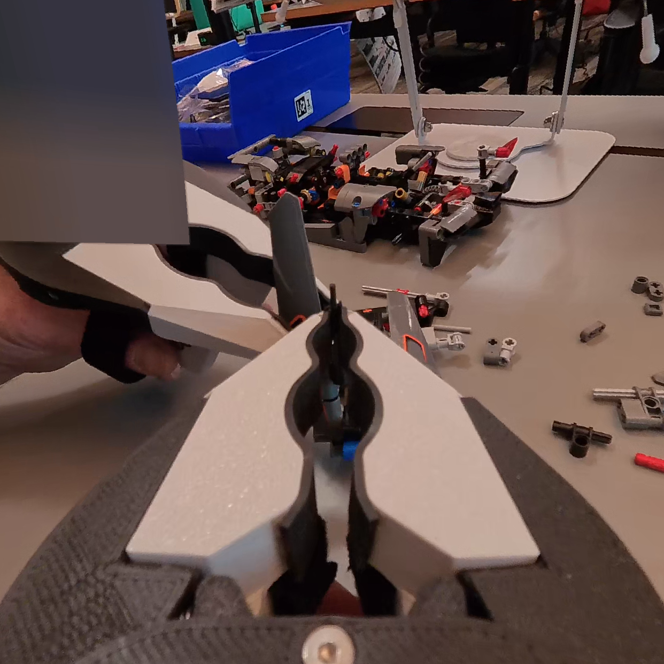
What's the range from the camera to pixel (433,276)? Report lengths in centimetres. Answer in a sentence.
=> The estimated depth of pixel (433,276) from the camera is 31.6 centimetres.
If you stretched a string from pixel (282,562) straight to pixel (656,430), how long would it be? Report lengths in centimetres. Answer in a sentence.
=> Going straight from pixel (282,562) to pixel (656,430) covers 19.9 centimetres.
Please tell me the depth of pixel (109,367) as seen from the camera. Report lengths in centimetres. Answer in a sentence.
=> The z-distance from the camera to pixel (109,367) is 20.4 centimetres.
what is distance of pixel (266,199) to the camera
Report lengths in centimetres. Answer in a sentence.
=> The camera sees pixel (266,199) at a depth of 42.4 centimetres.
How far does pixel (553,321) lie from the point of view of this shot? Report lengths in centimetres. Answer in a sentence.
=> Looking through the camera, pixel (553,321) is about 26.0 centimetres away.
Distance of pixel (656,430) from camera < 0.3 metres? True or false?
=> True.
